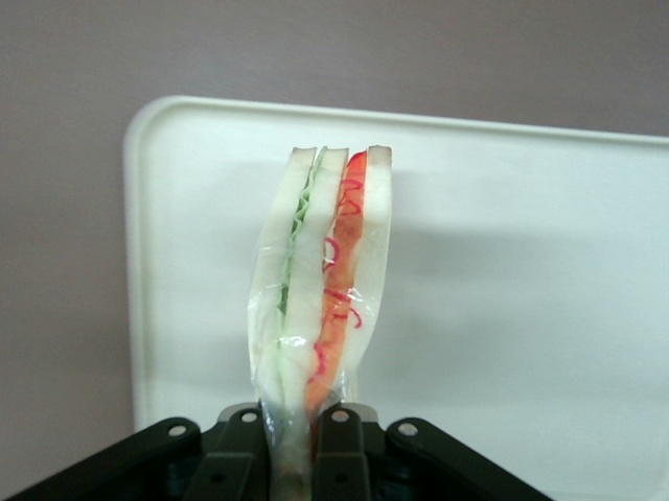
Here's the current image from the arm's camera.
Question: Is the spot at (363,463) nearer than 0.05 m to the camera or not? Yes or no?
Answer: no

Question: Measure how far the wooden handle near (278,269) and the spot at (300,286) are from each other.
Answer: no wooden handle in this image

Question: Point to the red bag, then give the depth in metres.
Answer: no red bag in this image

Question: farther from camera: the spot at (368,246) or the tray near (543,292)?
Answer: the tray near (543,292)

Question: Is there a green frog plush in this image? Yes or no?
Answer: no

Question: Point to a sandwich, then give the depth in metres.
Answer: (318,288), 0.148 m

Question: Say the depth of the spot at (71,135).
Answer: about 0.241 m

